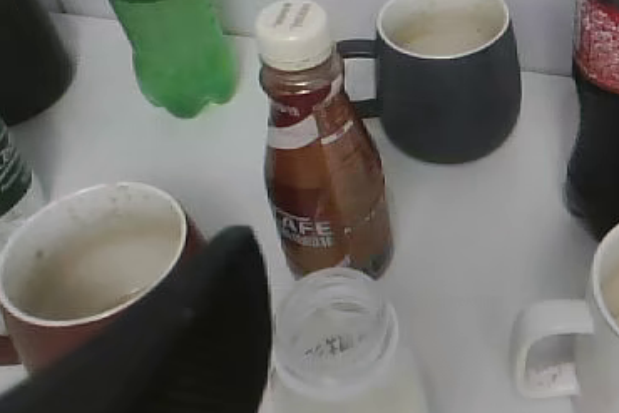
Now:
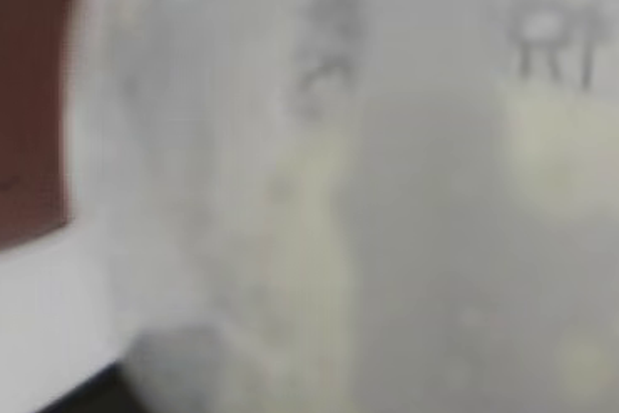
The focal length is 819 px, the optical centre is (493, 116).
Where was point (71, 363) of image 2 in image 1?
out of view
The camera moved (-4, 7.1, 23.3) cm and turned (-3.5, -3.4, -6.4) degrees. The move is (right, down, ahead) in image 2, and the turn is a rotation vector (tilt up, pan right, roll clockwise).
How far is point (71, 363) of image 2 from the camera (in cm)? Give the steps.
Match in image 1: out of view, so can't triangulate
Estimated depth ≈ 14.3 cm
